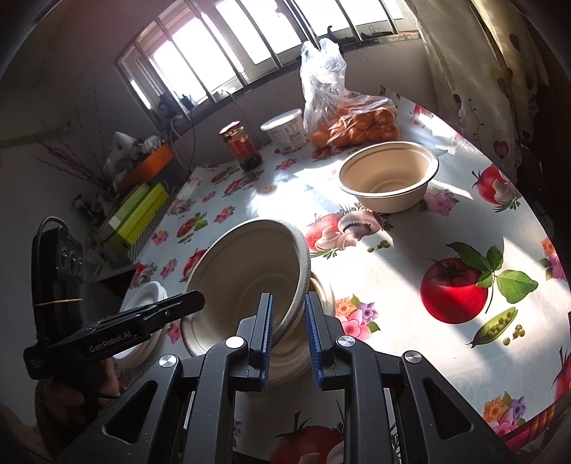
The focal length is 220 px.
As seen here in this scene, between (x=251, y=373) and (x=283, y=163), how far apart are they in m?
0.501

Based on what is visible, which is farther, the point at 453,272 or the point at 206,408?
the point at 453,272

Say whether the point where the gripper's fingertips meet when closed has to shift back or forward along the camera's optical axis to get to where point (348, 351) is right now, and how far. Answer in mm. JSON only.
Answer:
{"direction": "back", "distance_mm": 58}

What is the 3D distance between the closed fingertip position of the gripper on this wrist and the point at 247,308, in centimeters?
8.4

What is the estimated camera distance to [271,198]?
0.406 metres

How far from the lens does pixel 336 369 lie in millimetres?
68

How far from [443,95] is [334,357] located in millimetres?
784

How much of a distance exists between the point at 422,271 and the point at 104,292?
4.616 ft

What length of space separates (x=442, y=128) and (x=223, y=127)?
2.361 feet

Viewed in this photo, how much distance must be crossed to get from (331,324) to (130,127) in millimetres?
1098

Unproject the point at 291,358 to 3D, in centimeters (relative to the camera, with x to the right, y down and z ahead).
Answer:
(0.6, 10.5, 18.2)

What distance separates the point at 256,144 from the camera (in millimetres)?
753

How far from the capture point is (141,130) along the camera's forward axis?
73.1 centimetres

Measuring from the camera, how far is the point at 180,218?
0.595 m

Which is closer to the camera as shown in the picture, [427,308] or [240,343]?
[240,343]

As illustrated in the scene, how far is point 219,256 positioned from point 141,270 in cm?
42.2

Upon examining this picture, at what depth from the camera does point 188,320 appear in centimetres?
17.2

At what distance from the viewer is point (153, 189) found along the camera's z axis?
2.322 feet

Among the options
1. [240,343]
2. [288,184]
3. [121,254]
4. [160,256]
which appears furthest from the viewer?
[121,254]

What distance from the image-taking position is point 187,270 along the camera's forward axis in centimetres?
37.9

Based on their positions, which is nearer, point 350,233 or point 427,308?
point 427,308

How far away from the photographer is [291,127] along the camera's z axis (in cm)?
49.1

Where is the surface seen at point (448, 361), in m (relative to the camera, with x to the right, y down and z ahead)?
(0.126, 0.091, 0.116)

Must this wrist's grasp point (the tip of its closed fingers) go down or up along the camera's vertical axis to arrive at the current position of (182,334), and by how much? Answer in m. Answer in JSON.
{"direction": "down", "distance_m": 0.041}

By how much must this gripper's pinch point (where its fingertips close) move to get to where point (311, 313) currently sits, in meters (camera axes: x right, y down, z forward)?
(0.011, -0.004, -0.030)

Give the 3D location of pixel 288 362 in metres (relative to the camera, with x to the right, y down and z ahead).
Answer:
(0.003, 0.108, 0.180)

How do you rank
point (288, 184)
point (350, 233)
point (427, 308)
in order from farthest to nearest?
point (288, 184), point (350, 233), point (427, 308)
